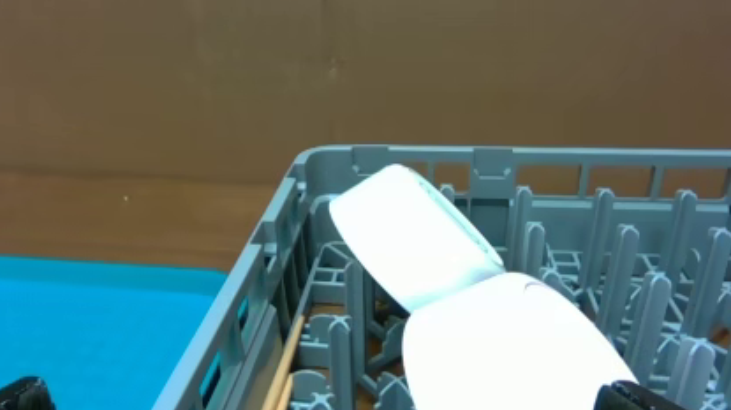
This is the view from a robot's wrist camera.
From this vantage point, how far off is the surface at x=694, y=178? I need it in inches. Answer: 17.8in.
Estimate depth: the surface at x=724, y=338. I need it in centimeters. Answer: 39.0cm.
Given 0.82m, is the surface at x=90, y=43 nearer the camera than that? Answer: Yes.
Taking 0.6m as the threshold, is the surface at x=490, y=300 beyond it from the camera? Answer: No.
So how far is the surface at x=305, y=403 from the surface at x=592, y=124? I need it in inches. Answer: 16.2in.
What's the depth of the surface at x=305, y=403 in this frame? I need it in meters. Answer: 0.324m.
